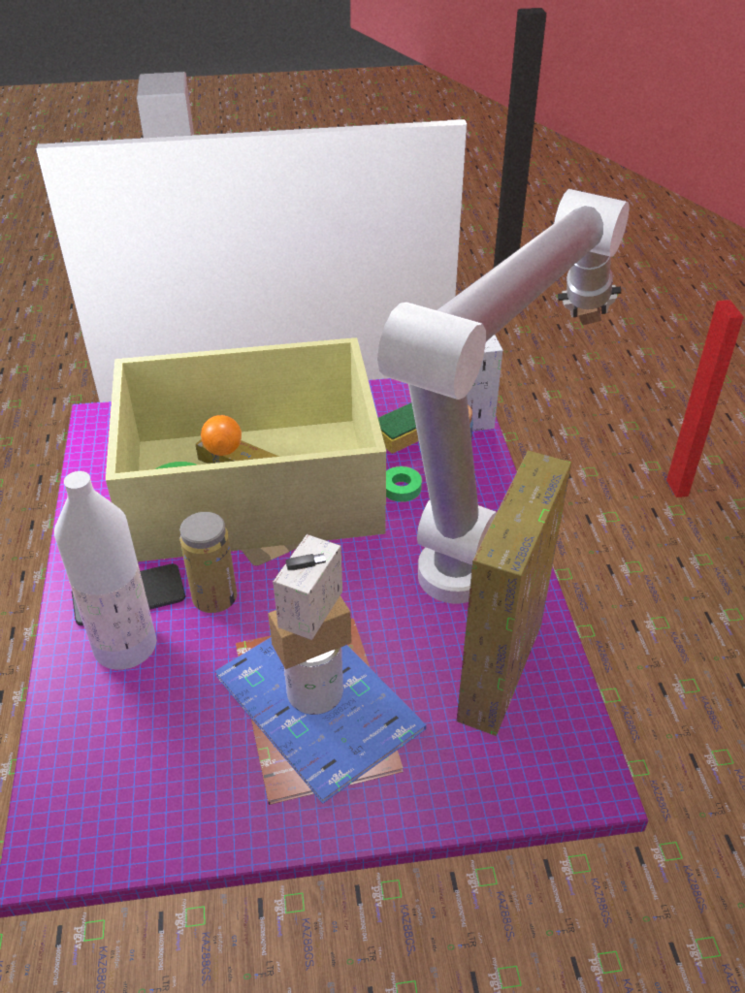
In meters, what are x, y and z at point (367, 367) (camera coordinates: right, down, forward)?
(-0.012, -0.289, 2.103)

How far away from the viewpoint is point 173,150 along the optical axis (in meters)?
1.72

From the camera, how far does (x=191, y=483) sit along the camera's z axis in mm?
1352

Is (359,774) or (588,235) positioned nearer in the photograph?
(359,774)

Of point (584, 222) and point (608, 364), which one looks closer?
point (584, 222)

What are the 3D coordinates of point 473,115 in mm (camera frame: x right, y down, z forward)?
(536, -2015, 4986)

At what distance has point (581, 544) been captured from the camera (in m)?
2.67

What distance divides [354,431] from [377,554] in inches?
11.82

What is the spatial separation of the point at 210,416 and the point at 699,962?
141.3cm

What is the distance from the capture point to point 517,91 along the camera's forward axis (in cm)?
309.7

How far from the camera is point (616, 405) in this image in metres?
3.15

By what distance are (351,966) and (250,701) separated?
897 mm

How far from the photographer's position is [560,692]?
49.74 inches

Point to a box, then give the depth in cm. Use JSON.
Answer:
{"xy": [308, 589], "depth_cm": 103.8}

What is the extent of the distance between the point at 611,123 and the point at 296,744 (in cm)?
409.5

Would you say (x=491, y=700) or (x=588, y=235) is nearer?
(x=491, y=700)

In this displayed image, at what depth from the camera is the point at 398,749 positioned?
1.19 metres

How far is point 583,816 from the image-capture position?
1.13 meters
